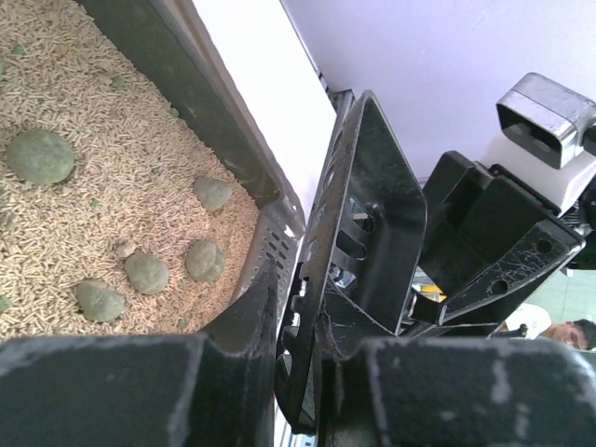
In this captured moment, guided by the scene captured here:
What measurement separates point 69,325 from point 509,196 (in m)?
0.286

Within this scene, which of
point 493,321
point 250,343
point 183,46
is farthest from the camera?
point 183,46

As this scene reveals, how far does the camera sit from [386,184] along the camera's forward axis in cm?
18.1

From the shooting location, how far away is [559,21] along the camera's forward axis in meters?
0.527

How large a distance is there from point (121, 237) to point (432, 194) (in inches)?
8.73

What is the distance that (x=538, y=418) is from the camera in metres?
0.029

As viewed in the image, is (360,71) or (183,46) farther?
(360,71)

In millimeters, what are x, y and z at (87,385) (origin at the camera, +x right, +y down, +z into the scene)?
(-19, 14, 31)

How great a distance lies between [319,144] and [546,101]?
1.361 ft

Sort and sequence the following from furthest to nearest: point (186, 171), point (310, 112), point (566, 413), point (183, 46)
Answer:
point (310, 112) > point (186, 171) > point (183, 46) > point (566, 413)

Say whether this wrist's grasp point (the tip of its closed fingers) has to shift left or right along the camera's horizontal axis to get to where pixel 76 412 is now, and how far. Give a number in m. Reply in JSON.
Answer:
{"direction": "left", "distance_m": 0.017}

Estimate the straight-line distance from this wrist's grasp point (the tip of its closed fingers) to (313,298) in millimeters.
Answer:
39

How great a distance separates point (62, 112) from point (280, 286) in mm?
213

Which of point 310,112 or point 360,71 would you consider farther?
point 360,71

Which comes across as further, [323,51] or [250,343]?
[323,51]

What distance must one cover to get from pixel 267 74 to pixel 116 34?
23.7 centimetres

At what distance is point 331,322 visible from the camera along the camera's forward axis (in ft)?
0.276

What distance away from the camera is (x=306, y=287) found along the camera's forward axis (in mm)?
123

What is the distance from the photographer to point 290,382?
108 millimetres

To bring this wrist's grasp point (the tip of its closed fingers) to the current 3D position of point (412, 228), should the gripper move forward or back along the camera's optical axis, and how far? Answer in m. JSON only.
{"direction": "forward", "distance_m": 0.043}

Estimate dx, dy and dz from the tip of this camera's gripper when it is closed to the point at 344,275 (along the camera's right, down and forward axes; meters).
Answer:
(0.024, 0.007, 0.031)

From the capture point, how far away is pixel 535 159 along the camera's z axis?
21.7cm

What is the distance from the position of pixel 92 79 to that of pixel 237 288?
0.185 metres

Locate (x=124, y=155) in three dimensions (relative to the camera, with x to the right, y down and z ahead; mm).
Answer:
(-130, -50, 265)

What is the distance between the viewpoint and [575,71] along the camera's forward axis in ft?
1.947

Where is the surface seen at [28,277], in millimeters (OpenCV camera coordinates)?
(-160, 31, 211)

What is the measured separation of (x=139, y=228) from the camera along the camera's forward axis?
274 millimetres
